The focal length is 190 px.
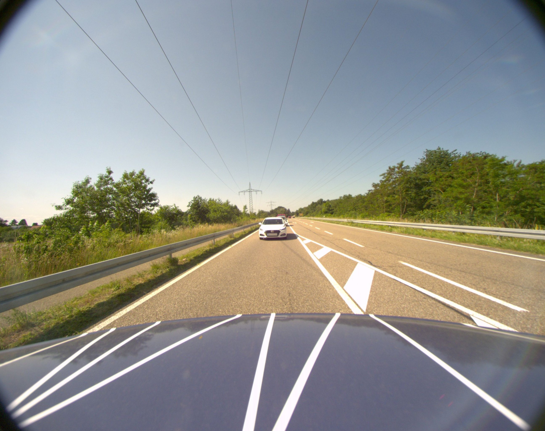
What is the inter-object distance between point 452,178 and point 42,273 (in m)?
37.5

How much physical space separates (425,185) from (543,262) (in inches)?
1024

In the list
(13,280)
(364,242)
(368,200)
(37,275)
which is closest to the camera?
(13,280)

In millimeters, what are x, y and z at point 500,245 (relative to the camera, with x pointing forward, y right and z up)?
(7414, 8805, -1056)

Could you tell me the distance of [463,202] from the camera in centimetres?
1527

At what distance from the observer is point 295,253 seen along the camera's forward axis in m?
8.43

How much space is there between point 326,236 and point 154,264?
12.1 meters

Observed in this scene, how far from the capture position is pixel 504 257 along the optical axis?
21.2 ft

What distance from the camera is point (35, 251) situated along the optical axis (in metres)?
6.04

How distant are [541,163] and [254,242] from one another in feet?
71.2

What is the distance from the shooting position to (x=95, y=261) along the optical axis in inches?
278

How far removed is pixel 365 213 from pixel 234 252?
32563 mm

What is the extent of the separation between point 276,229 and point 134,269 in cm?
900

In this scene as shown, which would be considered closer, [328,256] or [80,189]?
[328,256]

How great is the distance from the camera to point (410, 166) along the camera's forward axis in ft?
89.2

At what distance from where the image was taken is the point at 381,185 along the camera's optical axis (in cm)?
3537

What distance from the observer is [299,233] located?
17.7 metres

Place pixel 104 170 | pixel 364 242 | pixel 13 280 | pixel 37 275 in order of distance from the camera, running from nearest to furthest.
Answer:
1. pixel 13 280
2. pixel 37 275
3. pixel 364 242
4. pixel 104 170

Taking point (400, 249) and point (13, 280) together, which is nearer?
point (13, 280)

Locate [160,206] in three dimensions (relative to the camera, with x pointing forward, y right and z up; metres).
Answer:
(23.42, -13.86, 1.34)

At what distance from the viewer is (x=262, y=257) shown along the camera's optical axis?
782cm

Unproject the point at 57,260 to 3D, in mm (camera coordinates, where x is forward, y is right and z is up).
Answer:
(6286, -7093, -1386)

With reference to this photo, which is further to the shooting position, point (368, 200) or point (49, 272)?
point (368, 200)
